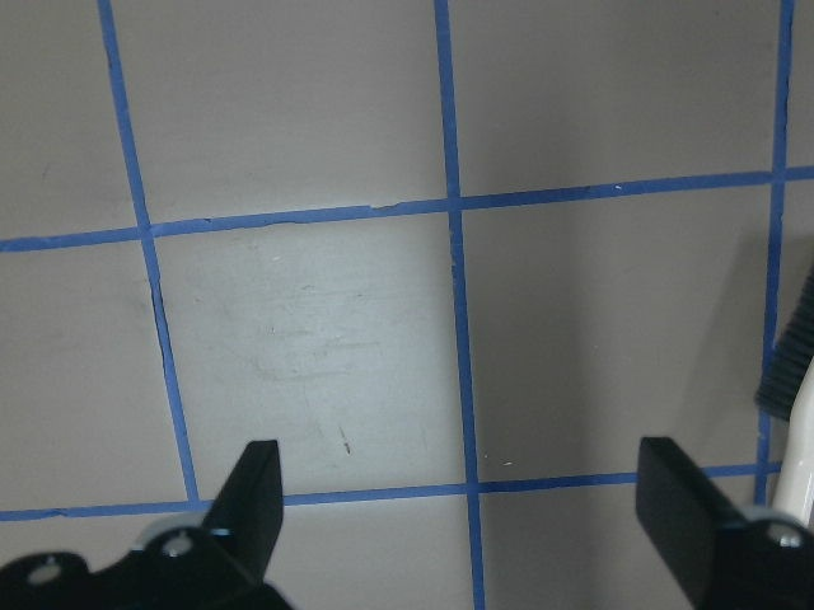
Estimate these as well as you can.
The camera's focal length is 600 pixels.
Distance from the fingertips to the brush handle: 38 cm.
